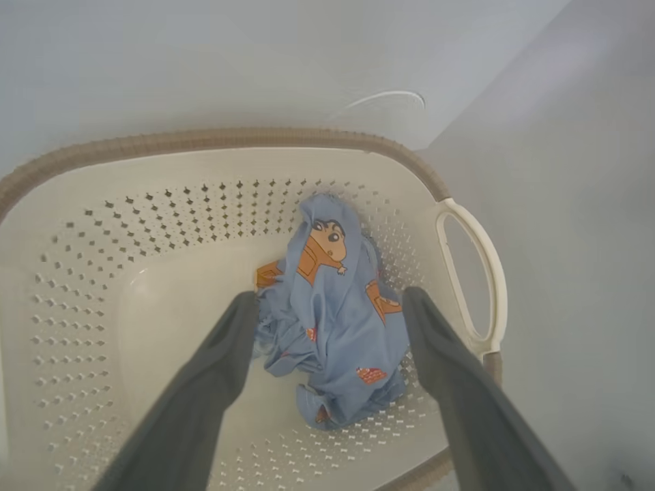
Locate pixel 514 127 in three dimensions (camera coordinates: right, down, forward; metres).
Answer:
(0.290, -0.183, 0.513)

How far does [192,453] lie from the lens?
0.062 m

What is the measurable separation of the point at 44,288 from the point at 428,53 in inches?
11.58

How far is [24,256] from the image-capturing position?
18.8 cm

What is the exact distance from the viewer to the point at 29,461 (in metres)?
0.159

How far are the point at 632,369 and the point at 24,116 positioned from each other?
0.682m

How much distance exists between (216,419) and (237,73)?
19.3 cm

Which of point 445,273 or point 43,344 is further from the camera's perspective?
point 445,273

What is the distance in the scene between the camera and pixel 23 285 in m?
0.188

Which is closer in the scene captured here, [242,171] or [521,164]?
[242,171]

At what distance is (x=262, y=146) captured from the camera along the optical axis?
0.227 m

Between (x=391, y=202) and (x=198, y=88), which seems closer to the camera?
(x=198, y=88)

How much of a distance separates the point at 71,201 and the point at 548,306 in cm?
50.9

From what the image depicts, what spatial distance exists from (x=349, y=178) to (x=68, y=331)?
226mm

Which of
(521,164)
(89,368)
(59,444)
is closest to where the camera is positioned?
(59,444)

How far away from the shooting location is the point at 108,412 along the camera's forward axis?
0.799 ft

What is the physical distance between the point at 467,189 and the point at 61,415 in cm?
46.6

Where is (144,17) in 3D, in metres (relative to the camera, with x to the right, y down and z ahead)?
(-0.083, -0.103, 0.154)

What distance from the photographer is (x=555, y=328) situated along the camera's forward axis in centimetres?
41.7

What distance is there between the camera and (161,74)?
18.6cm

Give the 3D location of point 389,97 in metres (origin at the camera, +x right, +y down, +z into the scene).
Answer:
(0.049, -0.119, 0.272)

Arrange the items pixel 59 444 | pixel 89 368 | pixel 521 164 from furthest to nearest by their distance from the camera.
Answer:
1. pixel 521 164
2. pixel 89 368
3. pixel 59 444

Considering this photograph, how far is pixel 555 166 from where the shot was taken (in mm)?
512
